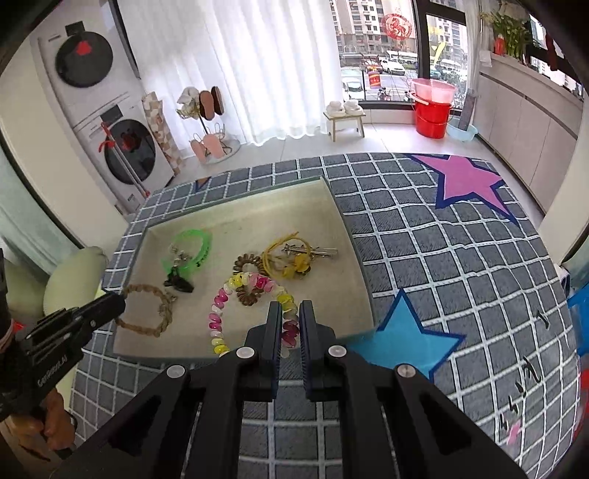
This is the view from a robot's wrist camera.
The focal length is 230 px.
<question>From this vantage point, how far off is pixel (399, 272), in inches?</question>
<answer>It's 8.7 inches away.</answer>
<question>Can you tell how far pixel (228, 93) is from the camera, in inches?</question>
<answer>Somewhere near 54.7 inches.</answer>
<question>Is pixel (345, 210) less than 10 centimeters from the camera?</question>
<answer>Nope.</answer>
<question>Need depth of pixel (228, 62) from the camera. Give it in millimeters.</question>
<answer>Around 1168 millimeters.</answer>
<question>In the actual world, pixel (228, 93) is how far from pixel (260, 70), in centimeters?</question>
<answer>That's roughly 31.5 centimeters.</answer>
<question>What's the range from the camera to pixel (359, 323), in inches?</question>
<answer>Depth: 6.7 inches.</answer>
